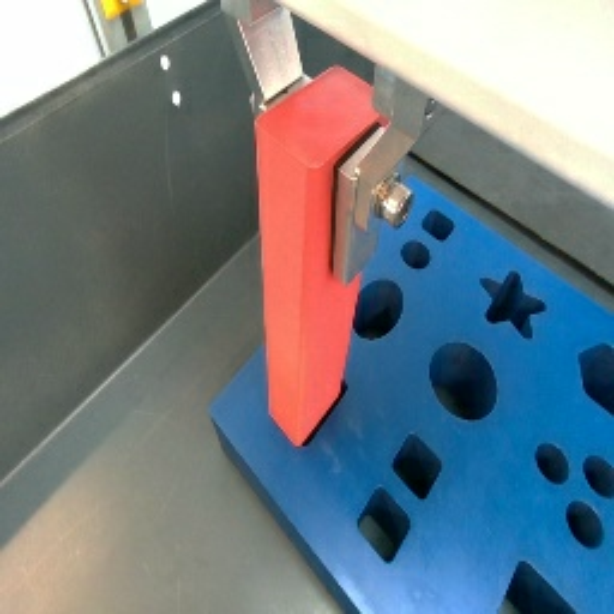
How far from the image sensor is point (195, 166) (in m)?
0.300

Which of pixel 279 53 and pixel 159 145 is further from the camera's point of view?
pixel 159 145

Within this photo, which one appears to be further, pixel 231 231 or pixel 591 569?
pixel 231 231

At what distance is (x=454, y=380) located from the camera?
27.7cm

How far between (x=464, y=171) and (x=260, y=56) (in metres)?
0.328

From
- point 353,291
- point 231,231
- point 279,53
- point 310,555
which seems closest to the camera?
point 279,53

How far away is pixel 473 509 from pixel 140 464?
219 millimetres

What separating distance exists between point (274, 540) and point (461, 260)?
0.203m

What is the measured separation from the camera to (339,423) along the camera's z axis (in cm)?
22.7

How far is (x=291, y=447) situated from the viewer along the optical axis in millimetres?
221

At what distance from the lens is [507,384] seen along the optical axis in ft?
0.778

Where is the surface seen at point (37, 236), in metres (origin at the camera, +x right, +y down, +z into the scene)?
(-0.166, -0.034, 0.234)

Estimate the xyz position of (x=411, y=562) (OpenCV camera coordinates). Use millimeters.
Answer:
(58, 100, 193)

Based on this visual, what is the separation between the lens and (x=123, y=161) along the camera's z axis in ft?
0.850

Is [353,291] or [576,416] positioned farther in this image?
[576,416]

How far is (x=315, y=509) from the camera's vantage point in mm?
206

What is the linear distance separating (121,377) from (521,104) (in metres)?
0.303

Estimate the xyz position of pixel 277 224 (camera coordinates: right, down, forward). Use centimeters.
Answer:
(-0.8, -2.1, 12.5)

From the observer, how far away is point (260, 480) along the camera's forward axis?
8.45 inches

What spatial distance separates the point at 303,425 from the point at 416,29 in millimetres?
155

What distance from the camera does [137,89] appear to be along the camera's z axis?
25.2 cm

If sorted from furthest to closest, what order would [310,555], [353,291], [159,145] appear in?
[159,145]
[310,555]
[353,291]

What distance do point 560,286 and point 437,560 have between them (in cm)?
17.9
